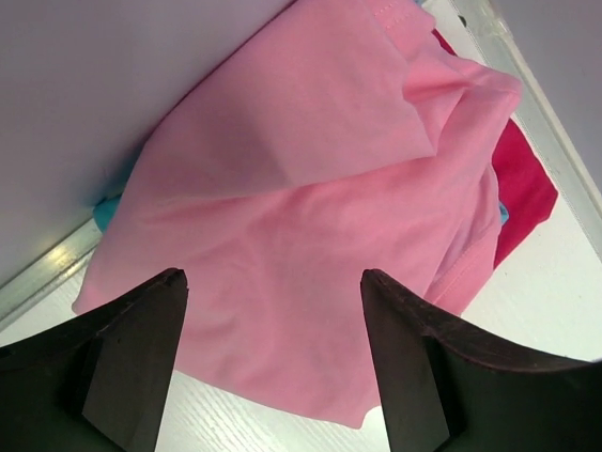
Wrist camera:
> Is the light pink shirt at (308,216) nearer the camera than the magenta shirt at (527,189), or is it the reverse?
The light pink shirt
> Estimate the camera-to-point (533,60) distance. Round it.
0.33 meters
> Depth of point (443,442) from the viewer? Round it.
0.07 meters
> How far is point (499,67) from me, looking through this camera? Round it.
0.33 meters
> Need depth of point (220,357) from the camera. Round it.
0.25 meters
